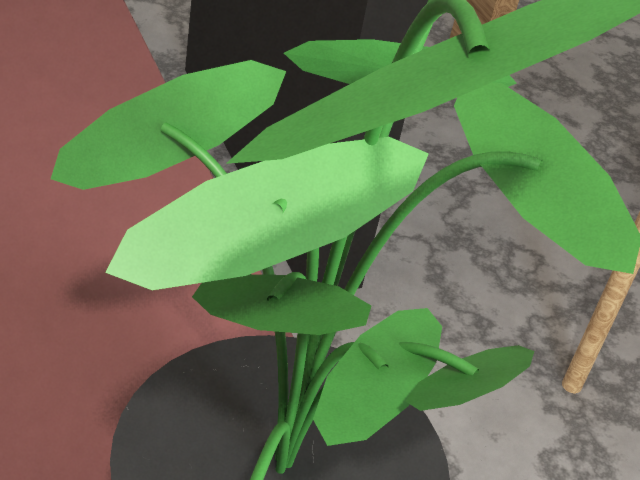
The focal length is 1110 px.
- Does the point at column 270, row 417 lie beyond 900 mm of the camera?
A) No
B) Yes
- A
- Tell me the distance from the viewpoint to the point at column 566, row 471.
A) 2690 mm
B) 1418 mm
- B
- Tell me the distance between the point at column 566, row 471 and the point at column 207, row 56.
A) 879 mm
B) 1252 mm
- A
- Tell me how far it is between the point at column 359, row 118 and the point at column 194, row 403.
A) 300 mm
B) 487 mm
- A
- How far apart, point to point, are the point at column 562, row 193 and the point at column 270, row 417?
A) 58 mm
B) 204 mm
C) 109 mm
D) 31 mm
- B
